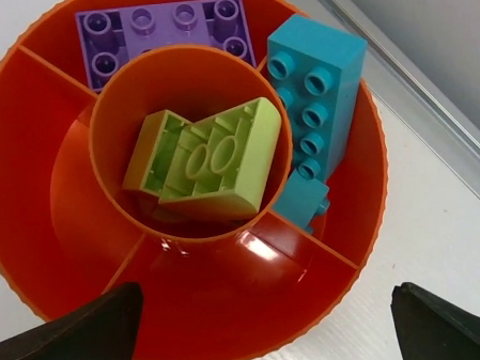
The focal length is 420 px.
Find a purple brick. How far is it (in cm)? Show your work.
Pixel: (114, 34)
Opposite edges: (82, 52), (247, 26)
Apparent size = √((247 - 82)² + (52 - 26)²) = 167 px
Physical size ≈ 6.2 cm
Distance from the camera = focal length × physical size / apparent size = 420 × 6.2 / 167 = 15.6 cm
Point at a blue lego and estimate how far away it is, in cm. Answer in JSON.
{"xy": [314, 65], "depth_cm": 15.0}
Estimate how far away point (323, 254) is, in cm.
17.5
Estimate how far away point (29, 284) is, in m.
0.149
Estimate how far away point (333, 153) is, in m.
0.182
